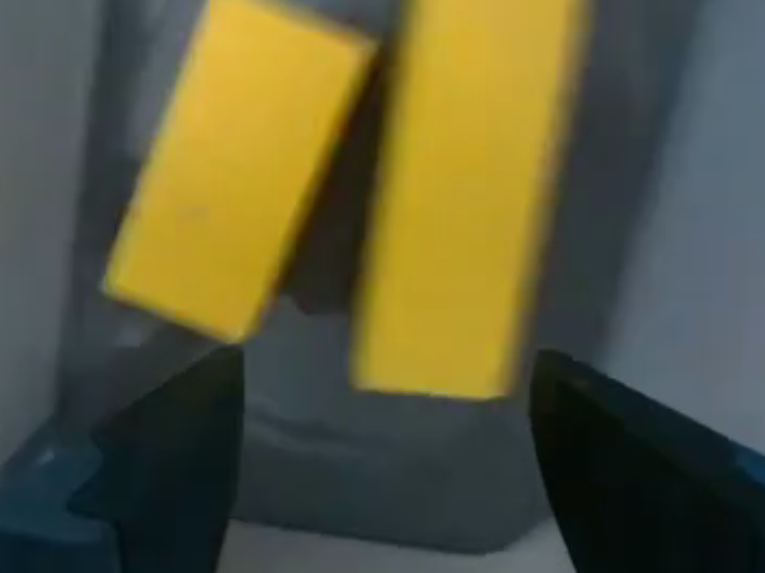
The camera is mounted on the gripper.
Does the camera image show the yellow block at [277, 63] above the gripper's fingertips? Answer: yes
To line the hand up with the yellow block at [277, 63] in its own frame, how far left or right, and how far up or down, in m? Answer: left by 0.018 metres; up by 0.044 metres
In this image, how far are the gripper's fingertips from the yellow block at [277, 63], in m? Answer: 0.061 metres
